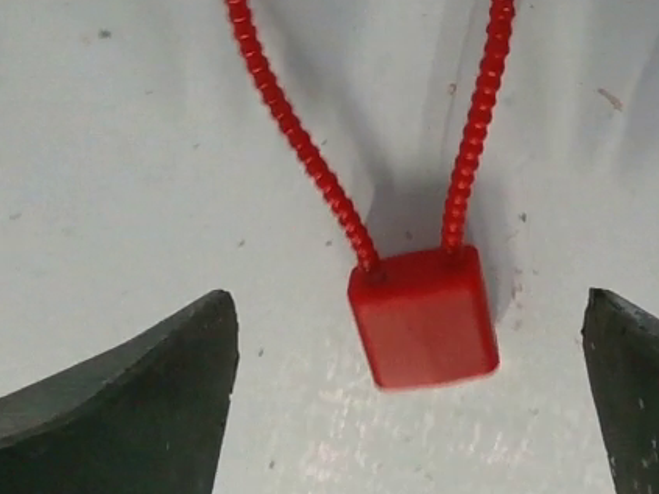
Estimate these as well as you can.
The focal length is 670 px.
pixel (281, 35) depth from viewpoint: 0.155 meters
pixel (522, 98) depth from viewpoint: 0.149 meters
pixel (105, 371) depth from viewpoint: 0.101 meters
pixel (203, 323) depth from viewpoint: 0.128 meters
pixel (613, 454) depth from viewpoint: 0.126 meters
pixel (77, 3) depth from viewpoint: 0.162 meters
